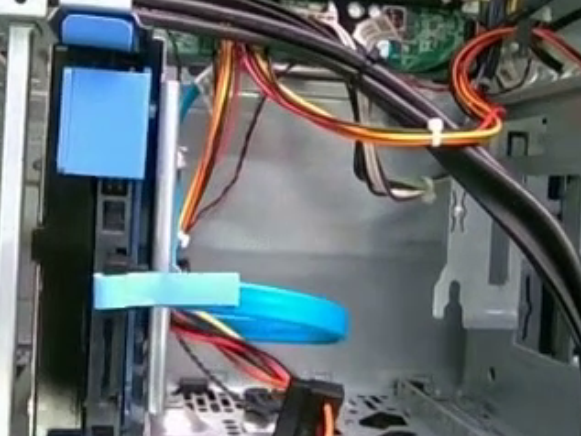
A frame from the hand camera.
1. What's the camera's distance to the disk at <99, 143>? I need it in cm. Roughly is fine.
That's 17 centimetres.
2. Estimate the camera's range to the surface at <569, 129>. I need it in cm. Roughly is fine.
About 28 centimetres.
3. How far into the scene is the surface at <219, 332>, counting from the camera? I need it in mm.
229 millimetres or so.
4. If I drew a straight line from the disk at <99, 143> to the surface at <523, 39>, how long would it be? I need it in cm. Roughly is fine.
roughly 20 centimetres
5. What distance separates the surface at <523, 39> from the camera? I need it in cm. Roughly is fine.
31 centimetres, roughly.
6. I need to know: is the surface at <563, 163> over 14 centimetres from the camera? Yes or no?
yes
